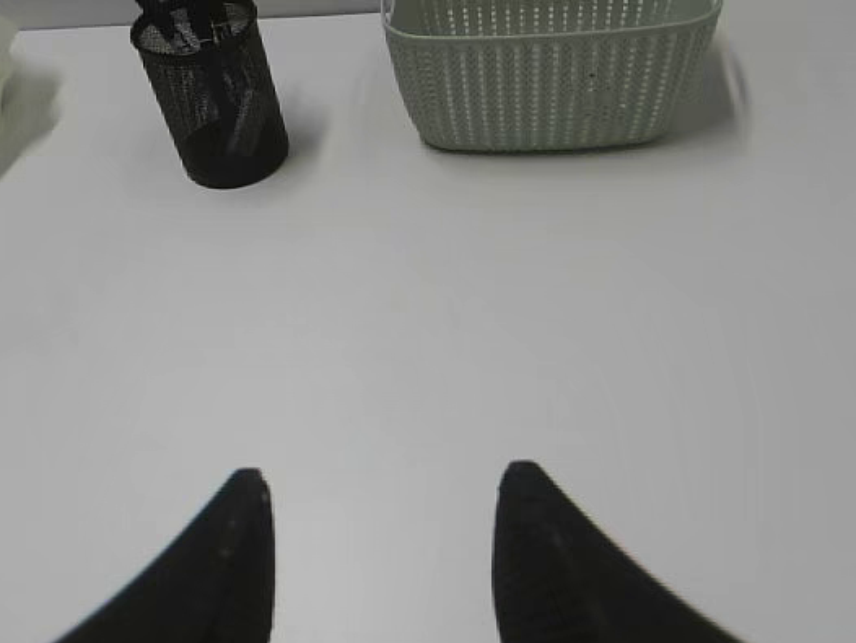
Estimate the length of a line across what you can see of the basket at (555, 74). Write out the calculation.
Real size ≈ 17.7 cm
Opposite edges: (396, 76), (700, 76)
Apparent size = 700 - 396 = 304 px
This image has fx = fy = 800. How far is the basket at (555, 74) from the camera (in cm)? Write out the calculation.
Depth = focal length × real size / apparent size = 800 × 17.7 / 304 = 46.6 cm
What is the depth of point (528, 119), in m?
0.486
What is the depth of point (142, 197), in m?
0.537
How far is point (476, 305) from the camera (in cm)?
44.0
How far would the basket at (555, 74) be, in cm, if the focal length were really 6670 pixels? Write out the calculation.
Depth = focal length × real size / apparent size = 6670 × 17.7 / 304 = 388.4 cm
